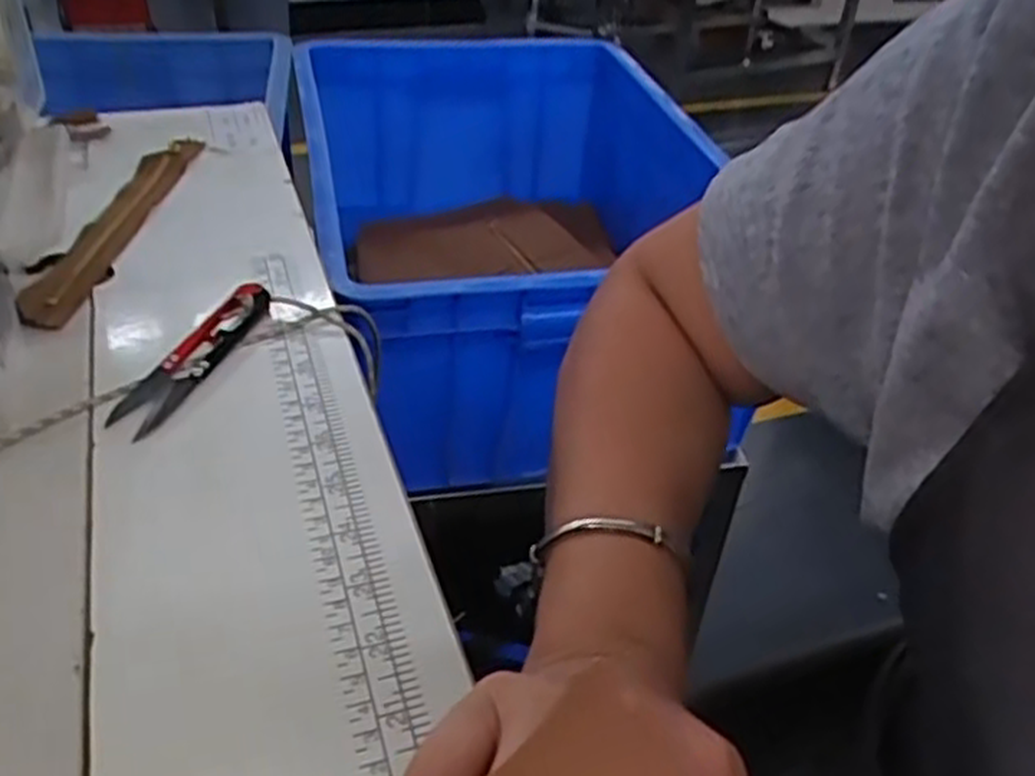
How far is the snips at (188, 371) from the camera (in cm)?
39.8
